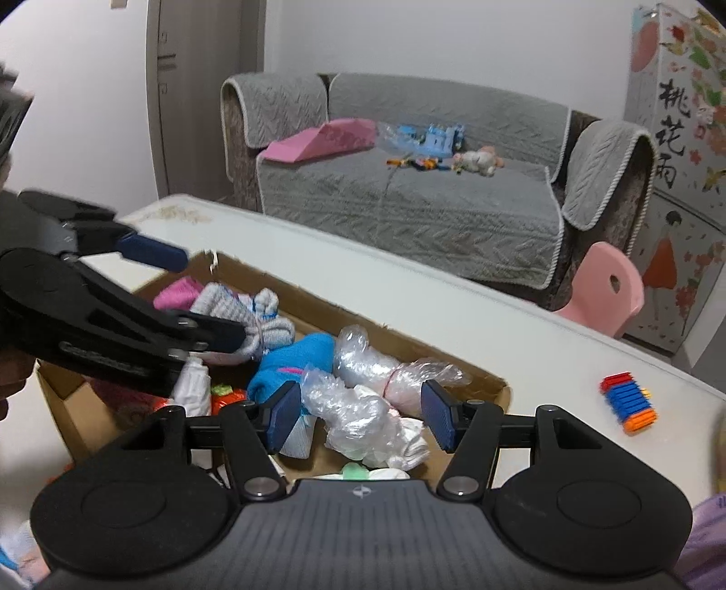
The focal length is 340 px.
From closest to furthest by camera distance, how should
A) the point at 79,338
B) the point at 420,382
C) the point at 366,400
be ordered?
the point at 79,338, the point at 366,400, the point at 420,382

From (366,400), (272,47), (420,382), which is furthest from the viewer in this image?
(272,47)

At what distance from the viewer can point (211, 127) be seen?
5.300 ft

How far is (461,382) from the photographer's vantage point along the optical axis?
22.5 centimetres

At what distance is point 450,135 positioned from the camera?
1.229 meters

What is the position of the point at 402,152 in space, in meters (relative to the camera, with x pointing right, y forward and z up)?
(0.157, 1.205, 0.610)

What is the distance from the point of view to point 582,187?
747 millimetres

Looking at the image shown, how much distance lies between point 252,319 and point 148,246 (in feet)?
0.294

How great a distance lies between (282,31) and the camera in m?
1.466

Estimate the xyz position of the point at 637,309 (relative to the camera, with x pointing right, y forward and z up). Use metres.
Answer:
(0.456, 0.423, 0.001)

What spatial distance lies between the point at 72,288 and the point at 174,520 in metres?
0.098

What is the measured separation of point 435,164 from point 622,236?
2.273 feet

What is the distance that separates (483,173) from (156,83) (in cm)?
152.8

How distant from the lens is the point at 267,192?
1.267 m

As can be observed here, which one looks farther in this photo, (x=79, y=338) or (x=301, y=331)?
(x=301, y=331)

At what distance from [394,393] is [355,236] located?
100.5 centimetres

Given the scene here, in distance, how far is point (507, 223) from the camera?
0.891 metres

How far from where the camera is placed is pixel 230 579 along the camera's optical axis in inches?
1.28

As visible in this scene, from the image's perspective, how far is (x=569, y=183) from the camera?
899mm

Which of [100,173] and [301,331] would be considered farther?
[100,173]

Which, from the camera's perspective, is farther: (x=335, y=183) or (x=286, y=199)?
(x=286, y=199)

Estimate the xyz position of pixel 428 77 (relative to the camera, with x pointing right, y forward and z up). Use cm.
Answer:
(32.0, 132.7, 112.0)

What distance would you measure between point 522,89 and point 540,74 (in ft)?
0.398
